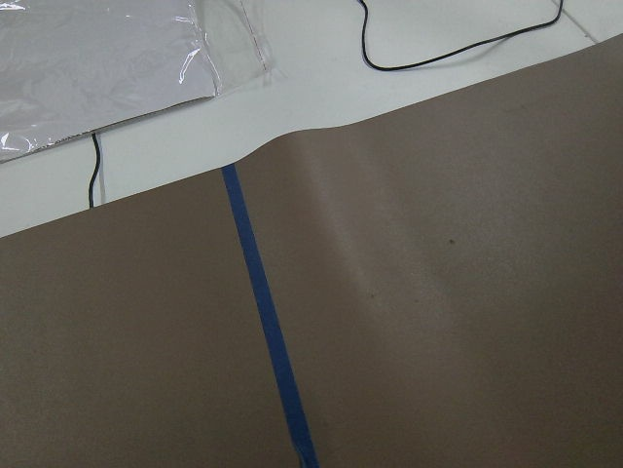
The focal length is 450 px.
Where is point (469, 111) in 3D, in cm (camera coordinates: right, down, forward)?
(11.4, -9.1, 32.9)

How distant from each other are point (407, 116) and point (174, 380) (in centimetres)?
23.8

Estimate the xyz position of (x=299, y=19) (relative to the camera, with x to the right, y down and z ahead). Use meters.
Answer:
(-0.016, -0.273, 0.571)

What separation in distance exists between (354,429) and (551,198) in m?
0.19

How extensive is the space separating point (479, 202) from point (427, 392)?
125mm

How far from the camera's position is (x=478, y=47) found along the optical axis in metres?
0.51

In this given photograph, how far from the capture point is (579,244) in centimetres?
26.9

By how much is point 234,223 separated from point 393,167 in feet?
0.38

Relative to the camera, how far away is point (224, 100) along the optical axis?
1.694ft

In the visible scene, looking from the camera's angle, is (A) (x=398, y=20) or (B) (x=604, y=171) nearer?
(B) (x=604, y=171)

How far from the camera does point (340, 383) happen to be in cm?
24.6

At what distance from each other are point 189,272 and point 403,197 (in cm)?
14.8

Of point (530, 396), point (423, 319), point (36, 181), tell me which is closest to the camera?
point (530, 396)

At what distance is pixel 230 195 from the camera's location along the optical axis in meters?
0.32

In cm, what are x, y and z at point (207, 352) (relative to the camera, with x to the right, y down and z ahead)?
(-6.1, 6.7, 26.4)

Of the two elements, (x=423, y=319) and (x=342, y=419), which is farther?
(x=423, y=319)

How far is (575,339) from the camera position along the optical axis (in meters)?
0.24

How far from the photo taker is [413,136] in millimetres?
324

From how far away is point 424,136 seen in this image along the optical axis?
1.058ft

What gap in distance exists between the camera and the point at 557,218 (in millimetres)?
278

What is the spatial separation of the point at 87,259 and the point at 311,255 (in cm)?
15.4

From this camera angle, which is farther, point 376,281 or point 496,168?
point 496,168

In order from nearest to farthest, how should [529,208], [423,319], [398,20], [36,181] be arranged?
[423,319] → [529,208] → [36,181] → [398,20]
